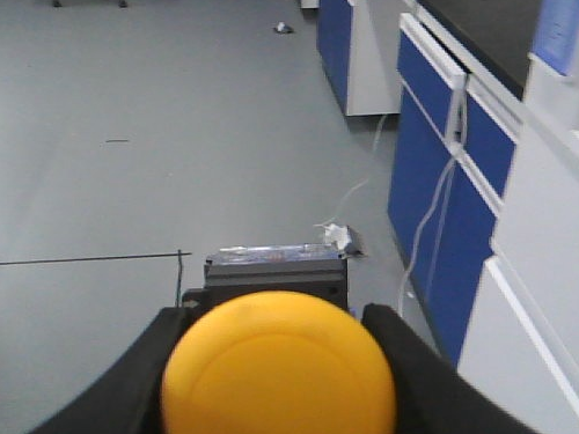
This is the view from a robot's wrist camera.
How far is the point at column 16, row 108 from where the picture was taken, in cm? 254.1 centimetres
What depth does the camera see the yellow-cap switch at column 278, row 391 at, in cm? 8.7 centimetres
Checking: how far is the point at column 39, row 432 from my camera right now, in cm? 7.4 centimetres
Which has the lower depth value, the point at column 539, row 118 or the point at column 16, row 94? the point at column 539, row 118
